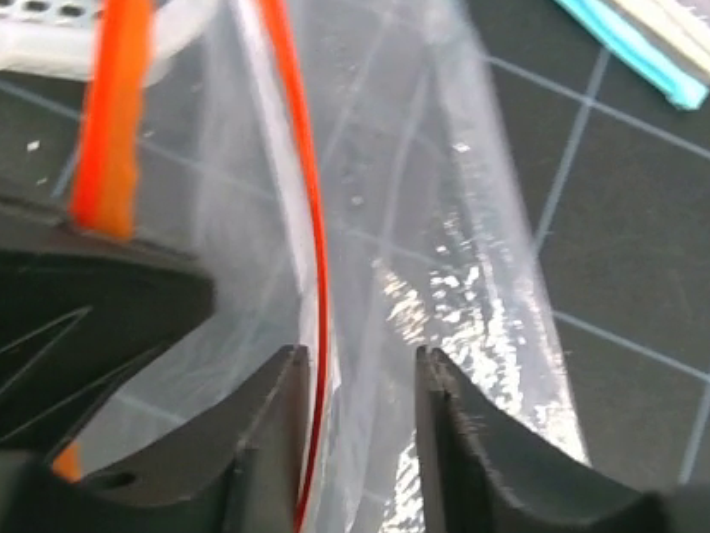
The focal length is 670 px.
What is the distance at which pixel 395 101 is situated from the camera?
32.5 cm

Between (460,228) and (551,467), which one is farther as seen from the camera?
(460,228)

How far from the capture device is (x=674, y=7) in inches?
13.47

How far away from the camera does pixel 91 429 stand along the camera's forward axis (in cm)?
28.7

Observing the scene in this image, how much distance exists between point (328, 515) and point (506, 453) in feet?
0.726

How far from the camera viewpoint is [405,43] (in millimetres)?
331

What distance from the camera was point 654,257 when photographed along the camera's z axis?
0.324 meters

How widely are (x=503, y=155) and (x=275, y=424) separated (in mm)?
252

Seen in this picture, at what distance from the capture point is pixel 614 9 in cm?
34.0

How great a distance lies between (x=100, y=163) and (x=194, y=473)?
0.224 ft

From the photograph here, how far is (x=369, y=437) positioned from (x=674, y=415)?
0.146 m

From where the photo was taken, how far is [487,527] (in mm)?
63

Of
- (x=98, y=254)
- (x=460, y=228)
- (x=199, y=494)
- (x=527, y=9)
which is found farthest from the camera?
(x=527, y=9)

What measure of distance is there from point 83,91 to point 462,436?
280 mm

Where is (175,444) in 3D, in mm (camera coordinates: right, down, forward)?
(-23, 23, 87)

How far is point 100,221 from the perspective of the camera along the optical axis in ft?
0.422

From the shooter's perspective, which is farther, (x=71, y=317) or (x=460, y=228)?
(x=460, y=228)

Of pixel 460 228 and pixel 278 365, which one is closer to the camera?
pixel 278 365

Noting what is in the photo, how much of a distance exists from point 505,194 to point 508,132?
0.103 feet

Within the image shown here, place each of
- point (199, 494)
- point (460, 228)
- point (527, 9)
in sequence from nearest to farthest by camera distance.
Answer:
point (199, 494), point (460, 228), point (527, 9)

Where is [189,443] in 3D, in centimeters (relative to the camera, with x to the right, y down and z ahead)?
(-2.2, 2.3, 8.8)

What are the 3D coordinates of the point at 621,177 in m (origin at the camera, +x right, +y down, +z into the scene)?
(0.132, -0.044, 0.330)

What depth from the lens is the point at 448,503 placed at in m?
0.093
